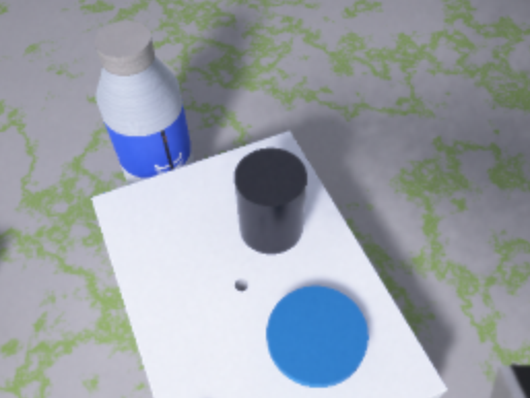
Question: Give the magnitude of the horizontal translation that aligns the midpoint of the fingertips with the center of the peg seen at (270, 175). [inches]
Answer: 5 inches

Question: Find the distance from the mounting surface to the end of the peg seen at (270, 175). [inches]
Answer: 2 inches

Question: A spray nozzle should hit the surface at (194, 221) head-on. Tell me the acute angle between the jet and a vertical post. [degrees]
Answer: 0°

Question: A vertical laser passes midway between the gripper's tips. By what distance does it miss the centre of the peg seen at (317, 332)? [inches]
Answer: 3 inches

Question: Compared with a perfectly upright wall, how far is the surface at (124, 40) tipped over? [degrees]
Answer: 90°

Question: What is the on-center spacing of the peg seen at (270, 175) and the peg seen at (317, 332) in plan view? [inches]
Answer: 3 inches

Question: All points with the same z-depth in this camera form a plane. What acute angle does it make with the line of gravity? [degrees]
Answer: 55°

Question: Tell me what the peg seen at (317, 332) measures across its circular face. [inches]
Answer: 2 inches

